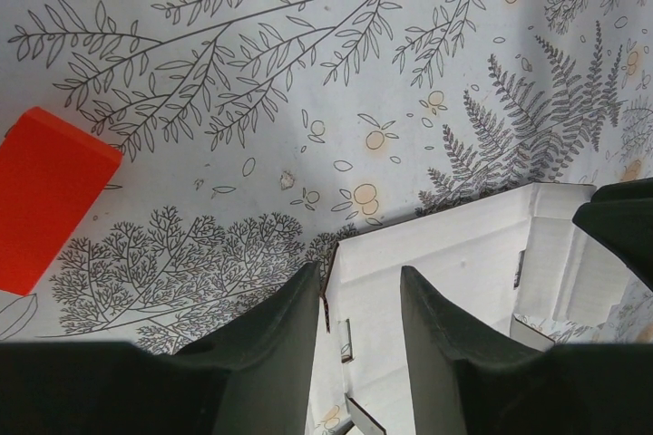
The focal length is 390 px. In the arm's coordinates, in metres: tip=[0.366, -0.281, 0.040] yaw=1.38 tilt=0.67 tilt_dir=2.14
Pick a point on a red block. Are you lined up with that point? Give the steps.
Red block: pixel (49, 171)
Going straight down, the gripper lands at: (327, 238)
Gap right in the picture ≈ -0.086 m
Gap up in the picture ≈ 0.046 m
Picture right, in the arm's axes = (cos(yaw), sin(yaw)) = (cos(1.38), sin(1.38)) = (0.190, 0.982)
Picture up, in the arm's axes = (-sin(yaw), cos(yaw)) = (-0.982, 0.190)
Move = gap right · picture right + gap up · picture up = -0.086 · (0.190, 0.982) + 0.046 · (-0.982, 0.190) = (-0.062, -0.076) m
New position = tip + move = (0.366, -0.281) + (-0.062, -0.076) = (0.304, -0.357) m
Length of the move = √((-0.062)² + (-0.076)²) = 0.098 m
Lined up (within 0.02 m)? 0.098 ≥ 0.02, so no
